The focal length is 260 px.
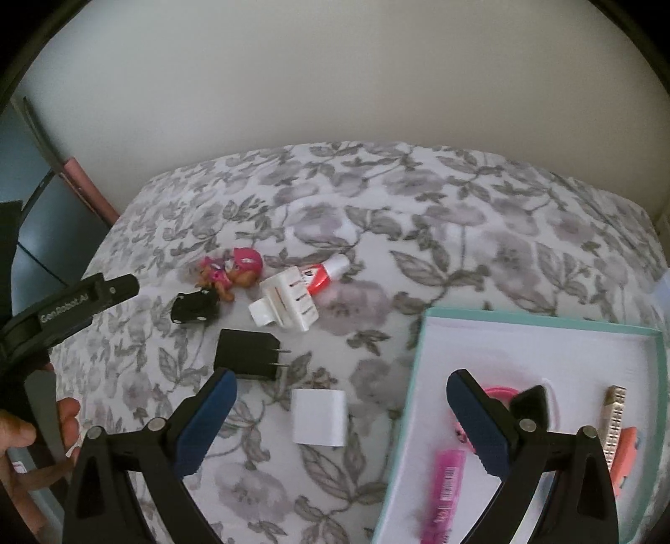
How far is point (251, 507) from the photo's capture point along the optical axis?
15.8cm

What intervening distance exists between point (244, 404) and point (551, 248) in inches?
13.20

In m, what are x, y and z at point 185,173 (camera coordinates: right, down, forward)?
(-0.391, -0.308, 0.514)

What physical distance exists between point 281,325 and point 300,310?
0.031 metres

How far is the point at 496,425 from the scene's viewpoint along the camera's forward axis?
0.063 metres

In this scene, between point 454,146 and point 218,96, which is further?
point 218,96

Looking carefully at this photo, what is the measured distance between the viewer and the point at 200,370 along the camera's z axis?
0.235 meters

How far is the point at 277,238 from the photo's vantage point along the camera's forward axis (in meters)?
0.283

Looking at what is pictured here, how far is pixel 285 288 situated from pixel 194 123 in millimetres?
563

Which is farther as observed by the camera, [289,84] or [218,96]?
[218,96]

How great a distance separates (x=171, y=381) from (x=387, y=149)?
42.4cm

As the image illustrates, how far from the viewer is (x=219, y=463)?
183 millimetres

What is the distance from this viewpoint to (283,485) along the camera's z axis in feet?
0.545

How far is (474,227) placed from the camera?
0.741 feet

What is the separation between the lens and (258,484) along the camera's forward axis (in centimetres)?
16.9

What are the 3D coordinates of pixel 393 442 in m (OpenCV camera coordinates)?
(0.040, 0.111, 0.168)

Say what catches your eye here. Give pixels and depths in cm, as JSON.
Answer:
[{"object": "small red-and-white tube", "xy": [326, 272], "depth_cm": 23.7}, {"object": "black toy car", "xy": [196, 308], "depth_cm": 24.6}, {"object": "white clip", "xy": [284, 304], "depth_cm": 20.7}, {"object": "flower-print bed", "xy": [439, 218], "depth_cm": 25.6}, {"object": "teal-rimmed tray", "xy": [539, 324], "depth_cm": 16.0}, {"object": "black plug adapter", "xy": [247, 355], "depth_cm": 20.3}]

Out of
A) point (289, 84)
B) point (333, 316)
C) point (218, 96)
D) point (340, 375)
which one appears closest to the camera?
point (340, 375)
